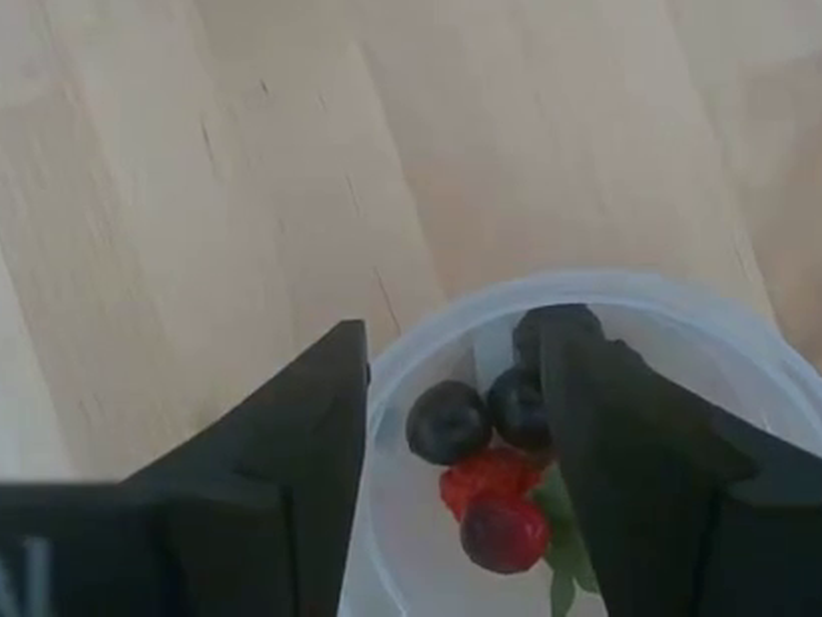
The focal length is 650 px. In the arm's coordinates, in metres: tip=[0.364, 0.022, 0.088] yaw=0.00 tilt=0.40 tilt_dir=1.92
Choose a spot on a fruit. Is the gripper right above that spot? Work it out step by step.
Fruit: at (447, 420)
Where the gripper would land: (480, 318)
Error right in the image ≈ -0.008 m
Error up in the image ≈ -0.026 m
Image right, in the arm's axes = (cos(yaw), sin(yaw)) = (cos(0.00), sin(0.00)) = (1.000, 0.000)
Image up, in the arm's axes = (-sin(yaw), cos(yaw)) = (0.000, 1.000)
Move = error right × image right + error up × image up = -0.008 × (1.000, 0.000) + (-0.026) × (0.000, 1.000) = (-0.008, -0.026) m
New position = tip + move = (0.364, 0.022) + (-0.008, -0.026) = (0.356, -0.004) m
Length of the move = √((-0.008)² + (-0.026)²) = 0.027 m
Lined up (within 0.02 m)? 0.027 ≥ 0.02, so no
